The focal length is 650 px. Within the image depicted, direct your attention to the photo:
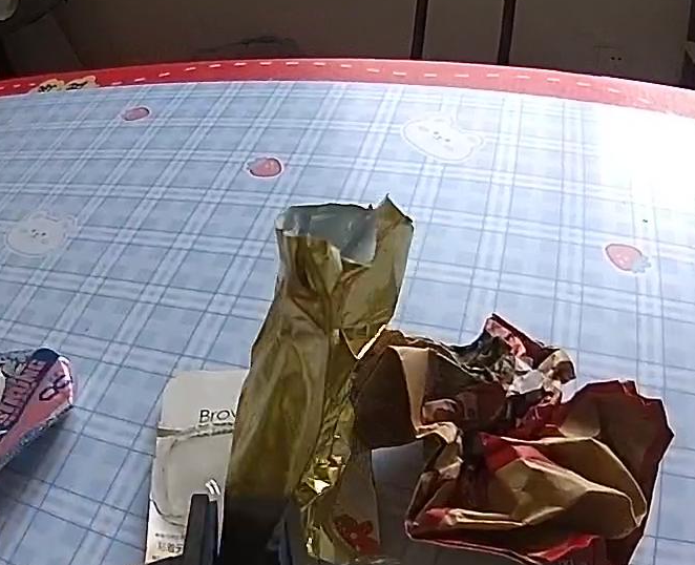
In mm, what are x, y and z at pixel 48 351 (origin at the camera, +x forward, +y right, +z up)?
(350, -175, -39)

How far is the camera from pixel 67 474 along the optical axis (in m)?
0.317

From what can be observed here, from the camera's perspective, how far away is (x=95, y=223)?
1.551ft

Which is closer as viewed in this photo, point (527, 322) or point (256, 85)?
point (527, 322)

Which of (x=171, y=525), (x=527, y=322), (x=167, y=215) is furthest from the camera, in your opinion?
(x=167, y=215)

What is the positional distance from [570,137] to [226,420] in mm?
339

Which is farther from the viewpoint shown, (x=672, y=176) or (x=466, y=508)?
(x=672, y=176)

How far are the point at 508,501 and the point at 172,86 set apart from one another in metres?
0.529

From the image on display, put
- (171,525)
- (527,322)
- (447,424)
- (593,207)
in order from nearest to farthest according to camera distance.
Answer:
(447,424) < (171,525) < (527,322) < (593,207)

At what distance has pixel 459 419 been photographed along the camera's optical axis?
26.6 cm

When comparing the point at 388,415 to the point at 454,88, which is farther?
the point at 454,88

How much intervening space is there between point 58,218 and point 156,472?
0.273 metres

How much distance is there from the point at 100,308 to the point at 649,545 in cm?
35.5

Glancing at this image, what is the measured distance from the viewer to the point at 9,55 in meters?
1.342

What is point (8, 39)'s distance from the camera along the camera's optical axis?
4.323 ft

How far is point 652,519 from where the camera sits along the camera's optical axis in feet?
0.880

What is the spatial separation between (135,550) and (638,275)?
328 millimetres

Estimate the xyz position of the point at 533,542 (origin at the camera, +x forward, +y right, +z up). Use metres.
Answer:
(0.222, 0.073, -0.094)

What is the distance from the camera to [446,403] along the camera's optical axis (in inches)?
10.51

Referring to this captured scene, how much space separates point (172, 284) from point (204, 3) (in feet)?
3.742

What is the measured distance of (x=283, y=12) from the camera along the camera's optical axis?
134.7cm

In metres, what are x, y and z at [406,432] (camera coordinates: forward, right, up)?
(0.254, 0.025, -0.059)

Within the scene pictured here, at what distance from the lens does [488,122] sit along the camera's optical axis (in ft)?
1.641
